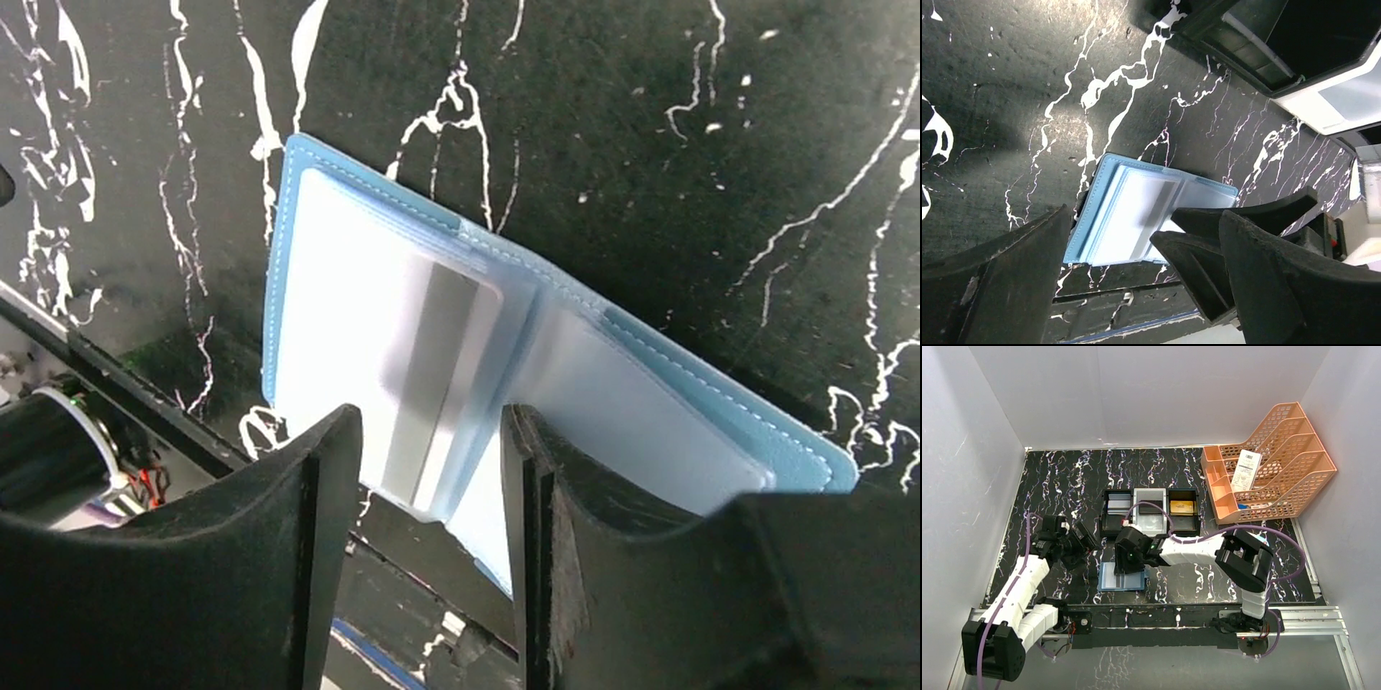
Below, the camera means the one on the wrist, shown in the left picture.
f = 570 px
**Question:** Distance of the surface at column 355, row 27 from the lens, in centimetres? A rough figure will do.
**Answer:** approx. 14 centimetres

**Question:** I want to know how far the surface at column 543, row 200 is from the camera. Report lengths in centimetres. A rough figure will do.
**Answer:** approx. 13 centimetres

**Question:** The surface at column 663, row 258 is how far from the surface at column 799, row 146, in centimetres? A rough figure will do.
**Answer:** approx. 3 centimetres

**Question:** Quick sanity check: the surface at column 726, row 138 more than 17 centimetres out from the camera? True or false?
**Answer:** false

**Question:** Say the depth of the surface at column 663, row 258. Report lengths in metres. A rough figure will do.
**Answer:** approx. 0.12 metres

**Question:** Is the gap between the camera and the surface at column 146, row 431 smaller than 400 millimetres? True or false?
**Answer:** true

